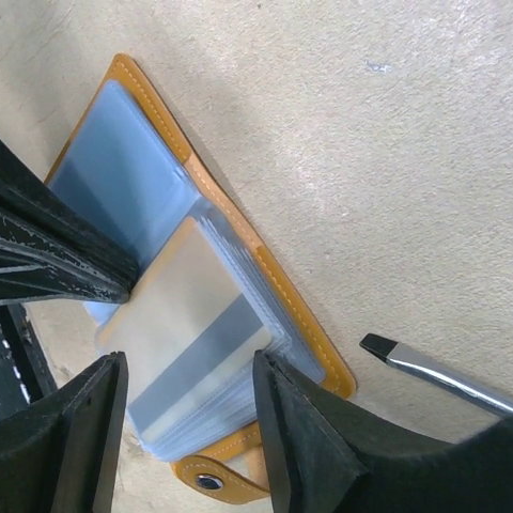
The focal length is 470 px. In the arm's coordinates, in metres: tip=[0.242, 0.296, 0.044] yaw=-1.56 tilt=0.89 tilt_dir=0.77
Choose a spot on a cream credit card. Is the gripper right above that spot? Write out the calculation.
Cream credit card: at (189, 326)
Spot straight below the gripper: (227, 328)
Offset right in the image ≈ -0.018 m
Offset up in the image ≈ -0.003 m
Image right, in the arm's axes = (cos(yaw), sin(yaw)) = (cos(-1.56), sin(-1.56)) = (0.011, -1.000)
Image up, in the arm's axes = (-sin(yaw), cos(yaw)) = (1.000, 0.011)
Move = offset right × image right + offset up × image up = -0.018 × (0.011, -1.000) + (-0.003) × (1.000, 0.011) = (-0.003, 0.018) m
Target = tip + move = (0.242, 0.296) + (-0.003, 0.018) = (0.239, 0.314) m
Distance to move = √((-0.003)² + 0.018²) = 0.018 m
Lined up (within 0.02 m)? 0.018 < 0.02, so yes
